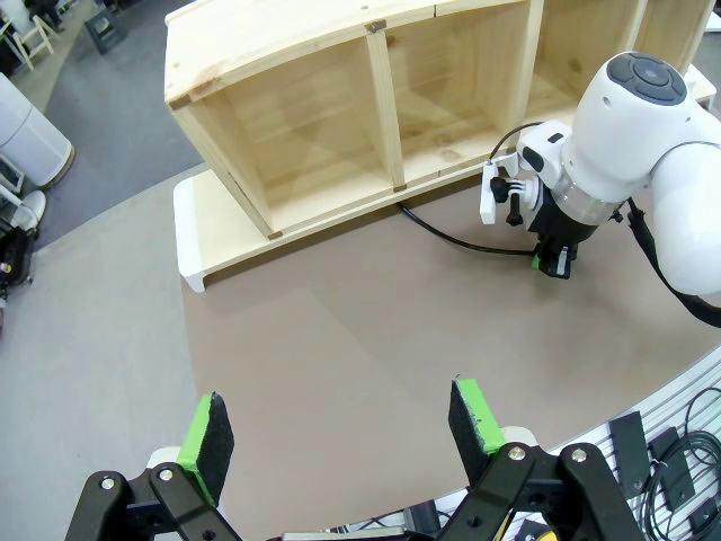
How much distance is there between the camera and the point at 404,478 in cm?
47.9

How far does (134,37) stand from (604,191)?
11.253 feet

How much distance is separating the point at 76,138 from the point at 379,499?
2.725 meters

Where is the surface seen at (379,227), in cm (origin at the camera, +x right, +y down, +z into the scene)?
(2.9, -7.6, 62.3)

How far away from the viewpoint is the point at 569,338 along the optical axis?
1.668ft

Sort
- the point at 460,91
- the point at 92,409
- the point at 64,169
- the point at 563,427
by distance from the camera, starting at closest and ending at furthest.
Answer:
1. the point at 563,427
2. the point at 460,91
3. the point at 92,409
4. the point at 64,169

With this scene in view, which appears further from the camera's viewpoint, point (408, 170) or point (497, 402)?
point (408, 170)

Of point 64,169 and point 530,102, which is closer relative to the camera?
point 530,102

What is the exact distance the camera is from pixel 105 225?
1.725m

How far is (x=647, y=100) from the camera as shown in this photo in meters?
0.227

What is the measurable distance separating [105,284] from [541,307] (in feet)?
5.745

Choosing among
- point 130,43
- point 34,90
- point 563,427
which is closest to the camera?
point 563,427

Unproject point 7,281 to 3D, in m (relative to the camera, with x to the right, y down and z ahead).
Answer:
(-1.874, 0.025, 1.587)

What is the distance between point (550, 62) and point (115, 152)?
2.156 m

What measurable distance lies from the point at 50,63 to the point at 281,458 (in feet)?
14.494

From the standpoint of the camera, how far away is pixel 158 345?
1.434 m

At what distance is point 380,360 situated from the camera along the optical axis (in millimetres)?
546

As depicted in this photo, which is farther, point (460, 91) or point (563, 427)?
point (460, 91)

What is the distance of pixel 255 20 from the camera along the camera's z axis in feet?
1.174

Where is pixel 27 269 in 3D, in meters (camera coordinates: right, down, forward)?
(-1.855, -0.036, 1.742)

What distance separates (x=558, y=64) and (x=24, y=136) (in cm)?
235.4

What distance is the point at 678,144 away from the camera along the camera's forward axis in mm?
240

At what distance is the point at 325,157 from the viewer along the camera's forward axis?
0.610 metres
